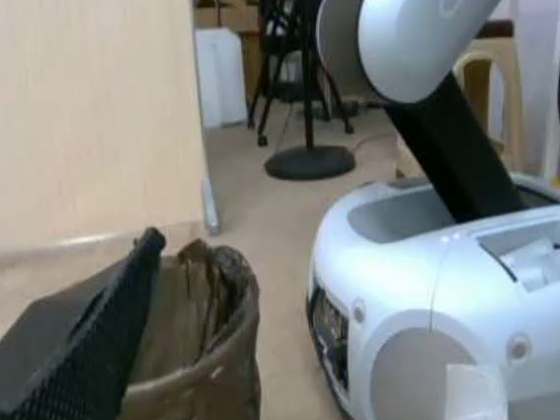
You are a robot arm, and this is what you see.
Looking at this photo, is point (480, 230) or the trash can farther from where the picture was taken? point (480, 230)
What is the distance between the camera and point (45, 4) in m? 1.47
